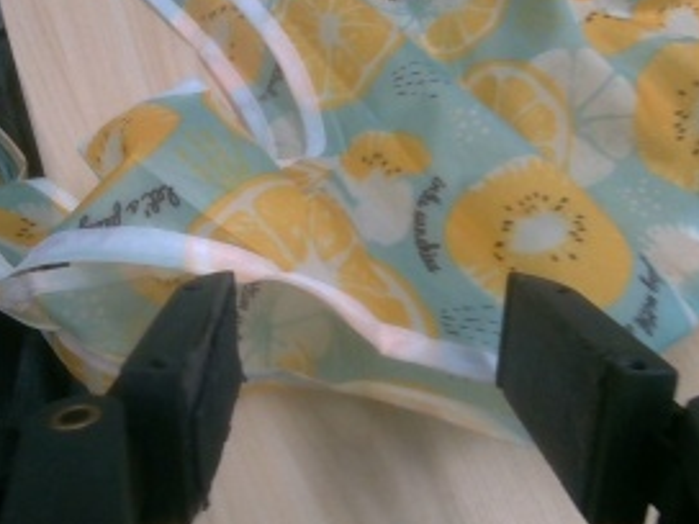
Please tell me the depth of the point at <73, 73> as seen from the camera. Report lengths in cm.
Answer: About 19.7 centimeters.
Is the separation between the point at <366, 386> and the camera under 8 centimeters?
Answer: No.
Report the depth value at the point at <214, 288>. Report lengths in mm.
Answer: Close to 90 millimeters.
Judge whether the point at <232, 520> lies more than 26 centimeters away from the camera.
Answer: No.
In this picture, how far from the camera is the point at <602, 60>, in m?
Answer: Roughly 0.175 meters from the viewpoint.
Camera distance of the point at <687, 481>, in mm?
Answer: It's about 65 millimeters away.
